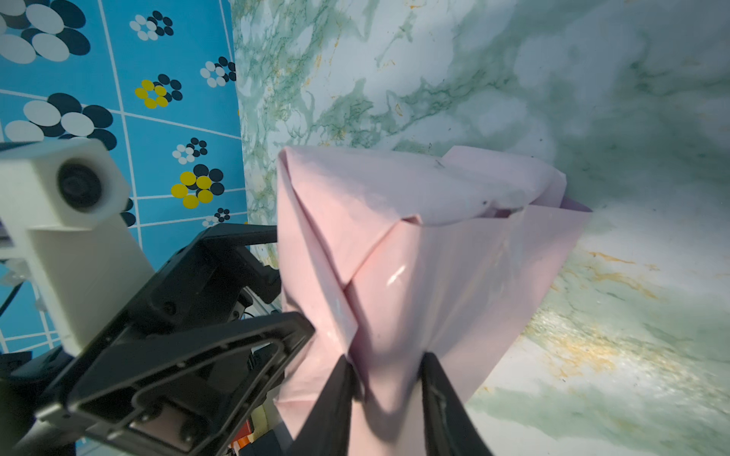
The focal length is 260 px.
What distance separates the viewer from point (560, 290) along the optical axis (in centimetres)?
15.7

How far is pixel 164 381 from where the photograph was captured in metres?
0.10

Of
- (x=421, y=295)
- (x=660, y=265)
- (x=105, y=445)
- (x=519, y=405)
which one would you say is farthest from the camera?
(x=519, y=405)

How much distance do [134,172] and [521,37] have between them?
0.66m

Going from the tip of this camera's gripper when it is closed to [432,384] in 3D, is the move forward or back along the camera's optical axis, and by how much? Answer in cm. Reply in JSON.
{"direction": "back", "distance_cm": 2.1}

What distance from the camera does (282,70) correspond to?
1.198 feet

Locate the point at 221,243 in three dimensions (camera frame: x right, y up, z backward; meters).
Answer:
(-0.113, -0.014, -0.172)

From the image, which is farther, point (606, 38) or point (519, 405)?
point (519, 405)

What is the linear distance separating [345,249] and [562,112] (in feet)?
0.47

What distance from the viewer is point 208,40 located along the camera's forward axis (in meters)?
0.53

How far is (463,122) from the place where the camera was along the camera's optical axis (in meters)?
0.19

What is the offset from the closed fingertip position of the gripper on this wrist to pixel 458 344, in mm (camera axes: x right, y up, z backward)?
(30, 4, -9)

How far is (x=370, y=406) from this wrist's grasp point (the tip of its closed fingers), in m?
0.01

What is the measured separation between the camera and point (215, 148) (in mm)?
568

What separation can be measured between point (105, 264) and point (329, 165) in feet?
0.42

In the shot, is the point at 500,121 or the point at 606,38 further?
the point at 500,121

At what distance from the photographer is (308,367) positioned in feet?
0.38

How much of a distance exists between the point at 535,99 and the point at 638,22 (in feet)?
0.16

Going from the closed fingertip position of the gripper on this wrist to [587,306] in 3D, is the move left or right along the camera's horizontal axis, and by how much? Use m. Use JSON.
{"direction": "right", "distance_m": 0.118}

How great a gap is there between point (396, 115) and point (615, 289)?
0.19m

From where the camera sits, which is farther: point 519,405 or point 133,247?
point 519,405

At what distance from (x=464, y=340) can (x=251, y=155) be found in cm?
52.2

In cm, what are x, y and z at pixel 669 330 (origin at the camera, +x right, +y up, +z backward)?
(14.0, -5.1, -12.5)

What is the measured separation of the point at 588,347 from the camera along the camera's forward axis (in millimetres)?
150

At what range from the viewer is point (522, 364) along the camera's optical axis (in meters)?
0.18

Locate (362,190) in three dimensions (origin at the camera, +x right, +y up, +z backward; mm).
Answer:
(-8, 10, -84)

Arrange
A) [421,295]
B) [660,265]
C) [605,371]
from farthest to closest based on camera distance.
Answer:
[605,371], [660,265], [421,295]
